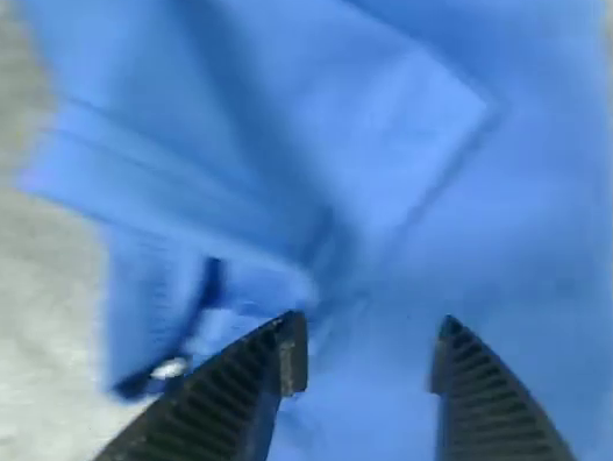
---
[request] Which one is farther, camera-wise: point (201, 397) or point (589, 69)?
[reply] point (589, 69)
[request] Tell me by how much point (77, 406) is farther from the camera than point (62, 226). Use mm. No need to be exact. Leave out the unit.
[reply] 30
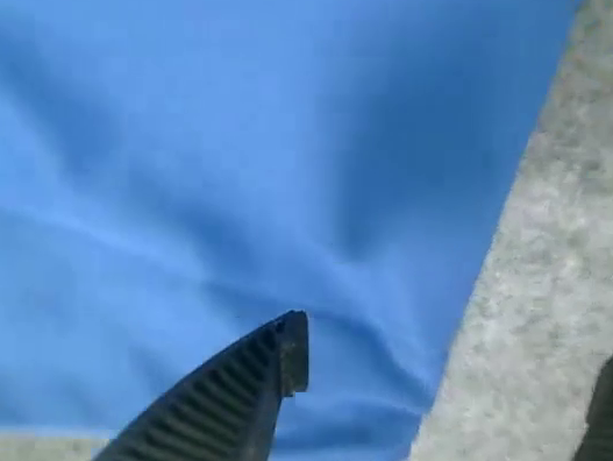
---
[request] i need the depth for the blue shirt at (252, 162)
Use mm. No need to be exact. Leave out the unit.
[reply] 150
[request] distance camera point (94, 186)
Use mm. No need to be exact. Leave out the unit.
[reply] 157
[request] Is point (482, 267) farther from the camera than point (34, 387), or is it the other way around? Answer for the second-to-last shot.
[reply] point (34, 387)
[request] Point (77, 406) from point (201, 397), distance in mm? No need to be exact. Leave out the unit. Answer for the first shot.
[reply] 118
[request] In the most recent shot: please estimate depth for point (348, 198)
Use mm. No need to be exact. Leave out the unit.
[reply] 152
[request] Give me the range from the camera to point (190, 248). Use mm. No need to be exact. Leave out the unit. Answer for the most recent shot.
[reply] 164
